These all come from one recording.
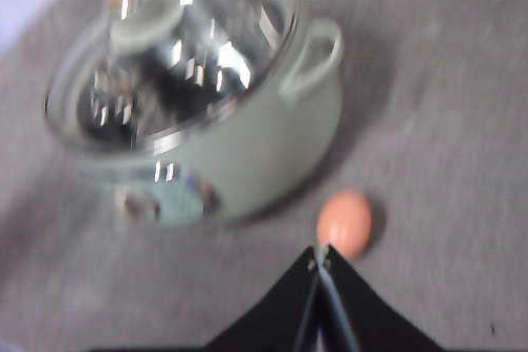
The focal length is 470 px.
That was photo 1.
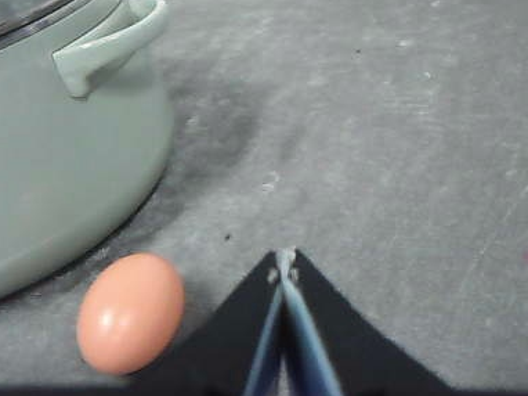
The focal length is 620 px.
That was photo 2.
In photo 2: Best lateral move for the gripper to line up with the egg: left.
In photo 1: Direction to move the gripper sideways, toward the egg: right.
